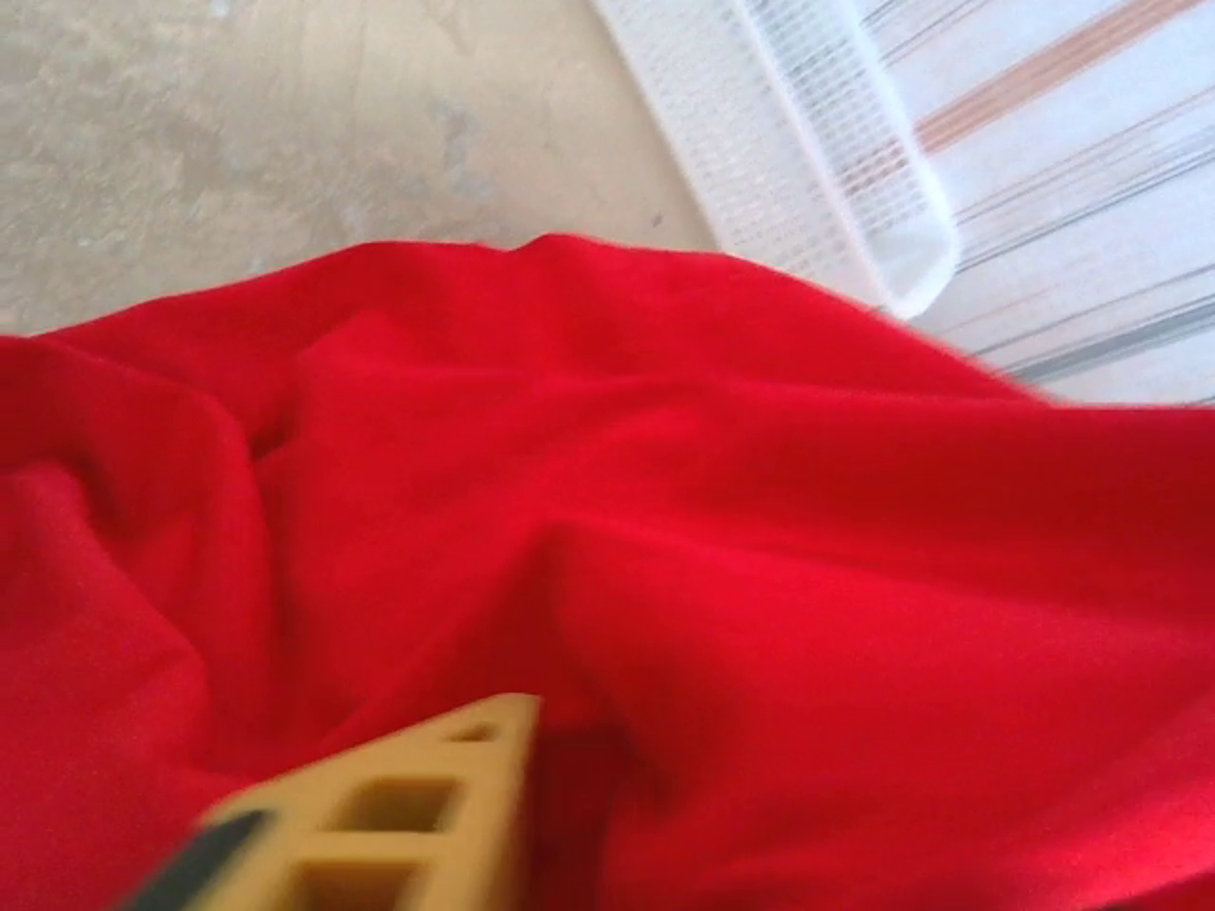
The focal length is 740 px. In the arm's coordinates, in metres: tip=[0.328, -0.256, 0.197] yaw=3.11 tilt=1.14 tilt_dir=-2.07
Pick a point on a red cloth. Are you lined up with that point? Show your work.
Red cloth: at (327, 539)
Where the gripper would land, going straight down: (606, 720)
Gap right in the picture ≈ 0.006 m (measured in the arm's xy plane; from this camera angle, the point appears left of the landing spot)
Gap up in the picture ≈ 0.057 m
Picture right, in the arm's axes = (cos(yaw), sin(yaw)) = (cos(3.11), sin(3.11)) = (-1.000, 0.032)
Picture up, in the arm's axes = (-sin(yaw), cos(yaw)) = (-0.032, -1.000)
Move = gap right * picture right + gap up * picture up = 0.006 * (-1.000, 0.032) + 0.057 * (-0.032, -1.000) = (-0.008, -0.057) m
Goal = tip + move = (0.328, -0.256) + (-0.008, -0.057) = (0.320, -0.313) m
Distance to move = sqrt((-0.008)^2 + (-0.057)^2) = 0.058 m
Lined up (within 0.02 m)? 0.058 >= 0.02, so no
